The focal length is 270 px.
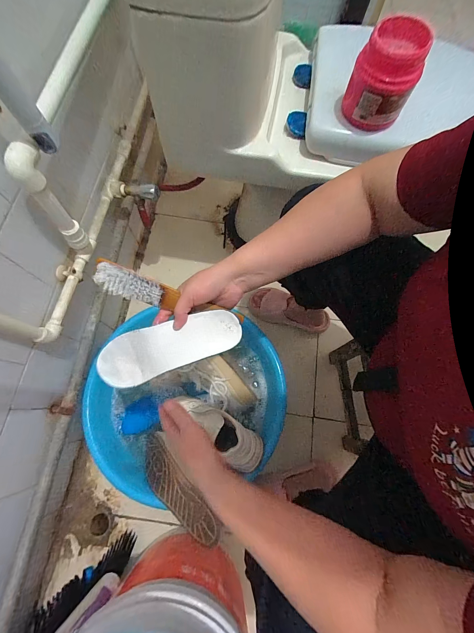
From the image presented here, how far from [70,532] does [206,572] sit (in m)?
0.394

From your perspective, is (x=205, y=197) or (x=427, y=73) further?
(x=205, y=197)

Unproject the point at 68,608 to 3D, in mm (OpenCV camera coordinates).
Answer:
(-372, 642, 592)

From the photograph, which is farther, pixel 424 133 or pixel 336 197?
pixel 424 133

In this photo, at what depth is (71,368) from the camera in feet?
1.980

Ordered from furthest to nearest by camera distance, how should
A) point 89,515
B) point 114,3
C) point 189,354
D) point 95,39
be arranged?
point 89,515 > point 95,39 > point 114,3 > point 189,354

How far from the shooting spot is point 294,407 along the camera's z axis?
0.776m

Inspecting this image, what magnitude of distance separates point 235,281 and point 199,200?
0.691 meters

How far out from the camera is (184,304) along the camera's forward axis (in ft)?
1.180

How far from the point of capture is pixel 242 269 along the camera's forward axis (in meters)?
0.359

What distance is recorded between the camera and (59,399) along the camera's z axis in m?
0.576

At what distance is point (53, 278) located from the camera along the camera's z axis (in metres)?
0.523

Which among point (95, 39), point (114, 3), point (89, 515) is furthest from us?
point (89, 515)

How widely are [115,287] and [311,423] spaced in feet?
2.111

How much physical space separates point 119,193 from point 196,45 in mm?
335

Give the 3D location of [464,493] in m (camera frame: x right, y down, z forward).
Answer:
(0.171, 0.133, 0.202)

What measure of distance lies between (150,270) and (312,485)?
79.6cm

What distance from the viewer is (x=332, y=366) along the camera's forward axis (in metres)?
0.802

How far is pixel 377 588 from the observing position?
23.0 centimetres

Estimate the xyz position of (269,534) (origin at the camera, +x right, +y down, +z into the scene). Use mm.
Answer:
(33, 221, 273)

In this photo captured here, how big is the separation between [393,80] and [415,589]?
615 millimetres

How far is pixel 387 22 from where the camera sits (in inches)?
15.37

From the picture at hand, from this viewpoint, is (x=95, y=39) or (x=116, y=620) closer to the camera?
(x=116, y=620)
